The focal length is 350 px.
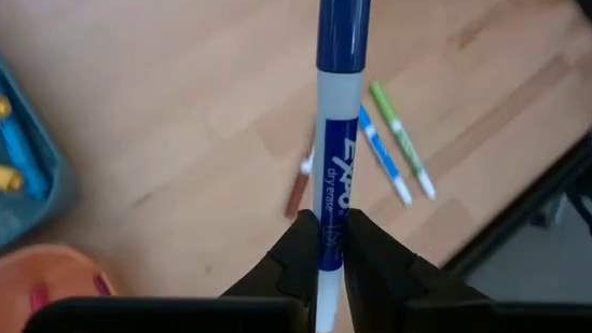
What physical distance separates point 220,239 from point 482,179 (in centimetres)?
29.6

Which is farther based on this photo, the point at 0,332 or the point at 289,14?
the point at 289,14

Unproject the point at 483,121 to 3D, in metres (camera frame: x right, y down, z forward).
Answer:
(0.216, -0.052, 0.407)

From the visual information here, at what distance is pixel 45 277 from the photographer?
0.291m

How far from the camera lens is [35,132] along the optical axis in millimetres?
300

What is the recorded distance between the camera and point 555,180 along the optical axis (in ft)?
1.358

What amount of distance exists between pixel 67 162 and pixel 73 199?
3.5cm

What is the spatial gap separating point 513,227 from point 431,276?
1.305ft

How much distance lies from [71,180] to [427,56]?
1.252 ft

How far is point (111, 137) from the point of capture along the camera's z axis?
1.060 ft

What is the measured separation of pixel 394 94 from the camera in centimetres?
38.6

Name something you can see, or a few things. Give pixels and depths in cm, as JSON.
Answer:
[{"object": "orange tray", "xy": [36, 275], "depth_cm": 28.5}]

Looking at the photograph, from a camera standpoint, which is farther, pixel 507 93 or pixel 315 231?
pixel 507 93

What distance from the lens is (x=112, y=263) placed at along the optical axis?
0.311 metres

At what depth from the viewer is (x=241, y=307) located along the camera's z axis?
3.4 cm

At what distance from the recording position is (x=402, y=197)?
37.0 cm

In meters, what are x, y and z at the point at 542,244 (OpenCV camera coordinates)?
(0.283, 0.089, 0.406)
